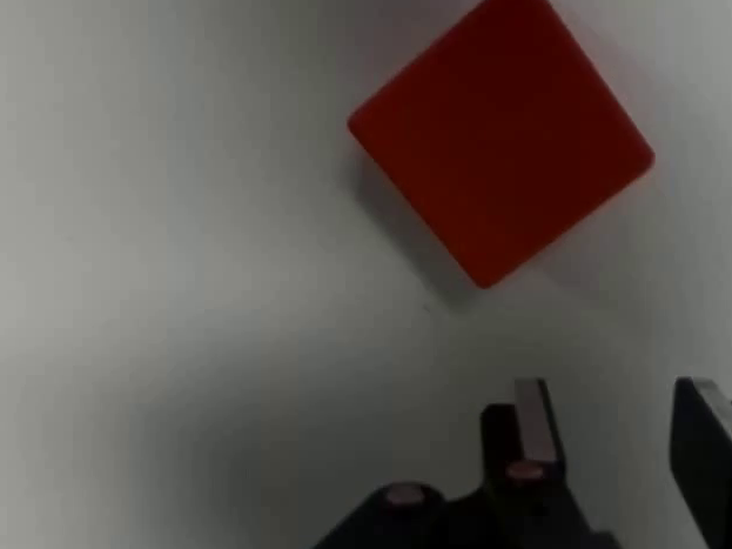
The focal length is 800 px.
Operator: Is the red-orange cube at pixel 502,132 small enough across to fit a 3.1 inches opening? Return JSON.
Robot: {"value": true}
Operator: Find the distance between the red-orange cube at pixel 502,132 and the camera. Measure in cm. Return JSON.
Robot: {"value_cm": 17.4}
